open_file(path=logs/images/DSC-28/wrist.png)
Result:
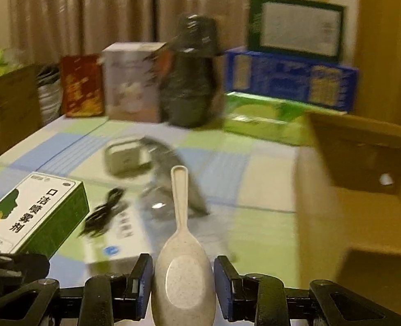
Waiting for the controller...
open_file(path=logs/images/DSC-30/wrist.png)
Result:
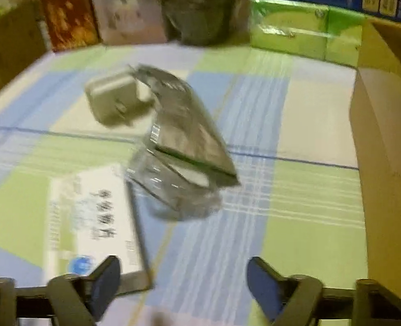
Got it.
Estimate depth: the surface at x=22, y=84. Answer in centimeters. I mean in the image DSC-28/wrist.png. The distance between the lens and the surface at x=22, y=84 is 123.4 centimeters.
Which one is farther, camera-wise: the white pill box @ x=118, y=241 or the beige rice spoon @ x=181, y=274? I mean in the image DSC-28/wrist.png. Depth comparison of the white pill box @ x=118, y=241 and the beige rice spoon @ x=181, y=274: the farther is the white pill box.
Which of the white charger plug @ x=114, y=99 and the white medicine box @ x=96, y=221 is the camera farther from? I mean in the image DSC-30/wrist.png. Of the white charger plug @ x=114, y=99 and the white medicine box @ x=96, y=221, the one farther from the camera is the white charger plug.
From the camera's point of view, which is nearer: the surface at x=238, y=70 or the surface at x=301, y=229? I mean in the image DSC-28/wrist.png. From the camera's viewpoint, the closer of the surface at x=238, y=70 and the surface at x=301, y=229 is the surface at x=301, y=229.
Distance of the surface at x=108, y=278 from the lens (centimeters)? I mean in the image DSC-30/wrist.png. In camera coordinates, the surface at x=108, y=278 has a depth of 10.7 centimeters.
